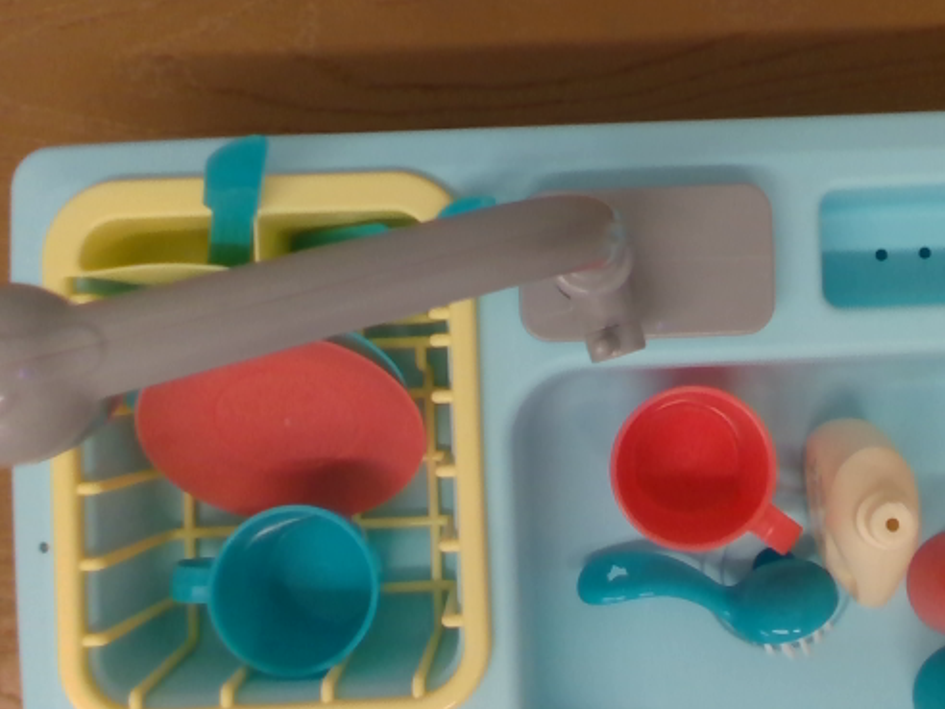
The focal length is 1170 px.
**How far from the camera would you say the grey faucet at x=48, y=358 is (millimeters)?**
~201 mm

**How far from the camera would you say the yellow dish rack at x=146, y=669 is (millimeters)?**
~411 mm

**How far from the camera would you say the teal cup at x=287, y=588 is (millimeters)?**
~447 mm

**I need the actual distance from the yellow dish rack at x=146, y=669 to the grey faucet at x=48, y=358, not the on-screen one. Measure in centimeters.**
~24.5 cm

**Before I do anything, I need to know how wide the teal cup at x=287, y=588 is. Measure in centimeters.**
~5.8 cm

